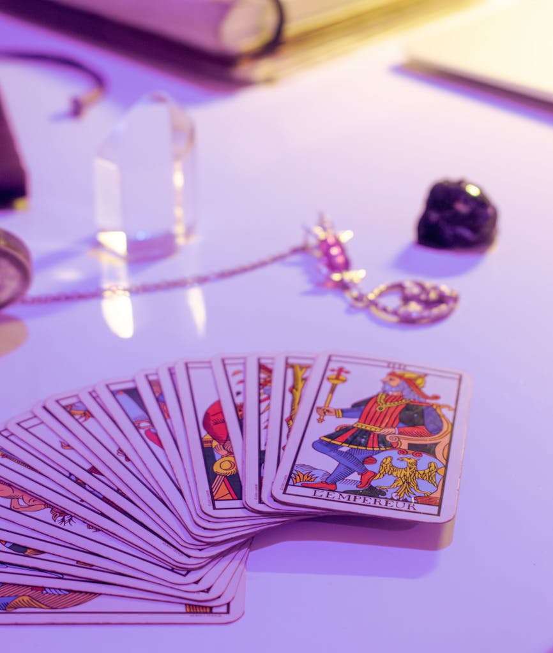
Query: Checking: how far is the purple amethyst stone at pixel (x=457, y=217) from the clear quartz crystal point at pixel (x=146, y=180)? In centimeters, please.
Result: That's roughly 15.1 cm.
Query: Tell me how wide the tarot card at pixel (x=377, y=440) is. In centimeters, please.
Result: About 6.2 cm, judging by the image.
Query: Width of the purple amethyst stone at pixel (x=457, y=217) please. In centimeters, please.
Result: About 3.8 cm, judging by the image.
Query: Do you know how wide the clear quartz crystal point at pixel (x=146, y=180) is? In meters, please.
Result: 0.049 m, roughly.
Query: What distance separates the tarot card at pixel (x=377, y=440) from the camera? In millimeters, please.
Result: It's about 461 mm away.
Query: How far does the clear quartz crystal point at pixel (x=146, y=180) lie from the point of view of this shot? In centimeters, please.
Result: The clear quartz crystal point at pixel (x=146, y=180) sits about 58.4 cm away.
